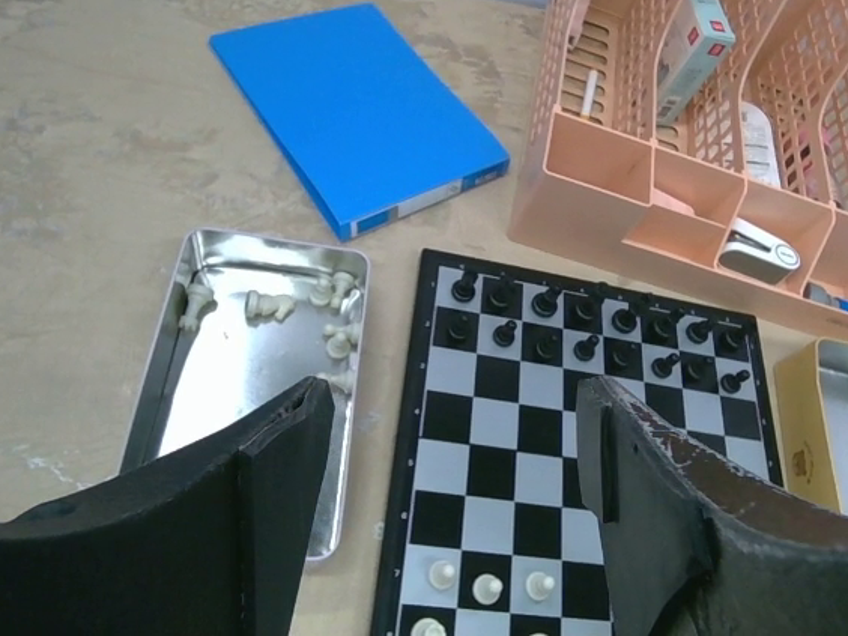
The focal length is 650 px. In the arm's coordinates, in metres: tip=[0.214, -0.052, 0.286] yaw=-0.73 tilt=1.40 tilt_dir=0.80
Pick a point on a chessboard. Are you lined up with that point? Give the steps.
Chessboard: at (489, 572)
Where the gripper would land if lowered straight down: (353, 569)
Offset right in the image: about 0.077 m
Offset up in the image: about 0.001 m
Image right, in the arm's axes = (cos(yaw), sin(yaw)) = (cos(-0.73), sin(-0.73)) = (0.745, -0.667)
Image up, in the arm's axes = (-sin(yaw), cos(yaw)) = (0.667, 0.745)
Move = offset right * image right + offset up * image up = 0.077 * (0.745, -0.667) + 0.001 * (0.667, 0.745) = (0.058, -0.051) m
Target = tip + move = (0.214, -0.052) + (0.058, -0.051) = (0.272, -0.103) m
Length of the move = sqrt(0.058^2 + (-0.051)^2) = 0.077 m
Lined up (within 0.02 m)? 0.077 >= 0.02, so no
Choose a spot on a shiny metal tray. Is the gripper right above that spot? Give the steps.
Shiny metal tray: at (218, 369)
Where the gripper would land if lowered straight down: (353, 569)
Offset right in the image: about -0.097 m
Offset up in the image: about 0.112 m
Image right, in the arm's axes = (cos(yaw), sin(yaw)) = (cos(-0.73), sin(-0.73)) = (0.745, -0.667)
Image up, in the arm's axes = (-sin(yaw), cos(yaw)) = (0.667, 0.745)
Move = offset right * image right + offset up * image up = -0.097 * (0.745, -0.667) + 0.112 * (0.667, 0.745) = (0.002, 0.148) m
Target = tip + move = (0.214, -0.052) + (0.002, 0.148) = (0.216, 0.096) m
Length of the move = sqrt(0.002^2 + 0.148^2) = 0.148 m
Lined up (within 0.02 m)? 0.148 >= 0.02, so no
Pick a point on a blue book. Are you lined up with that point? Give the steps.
Blue book: at (387, 146)
Where the gripper would land if lowered straight down: (353, 569)
Offset right in the image: about -0.012 m (measured parallel to the ground, though from here the point appears right of the landing spot)
Offset up in the image: about 0.307 m
Image right, in the arm's axes = (cos(yaw), sin(yaw)) = (cos(-0.73), sin(-0.73)) = (0.745, -0.667)
Image up, in the arm's axes = (-sin(yaw), cos(yaw)) = (0.667, 0.745)
Move = offset right * image right + offset up * image up = -0.012 * (0.745, -0.667) + 0.307 * (0.667, 0.745) = (0.196, 0.237) m
Target = tip + move = (0.214, -0.052) + (0.196, 0.237) = (0.410, 0.185) m
Length of the move = sqrt(0.196^2 + 0.237^2) = 0.308 m
Lined up (within 0.02 m)? 0.308 >= 0.02, so no
